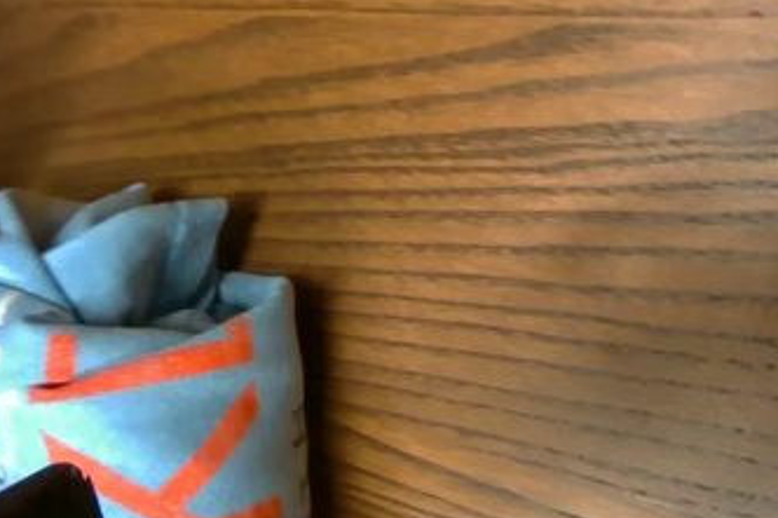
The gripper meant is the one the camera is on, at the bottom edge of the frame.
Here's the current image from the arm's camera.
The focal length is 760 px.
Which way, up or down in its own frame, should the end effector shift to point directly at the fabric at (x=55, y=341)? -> down
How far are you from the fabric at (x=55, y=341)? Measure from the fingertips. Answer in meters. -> ~0.144 m
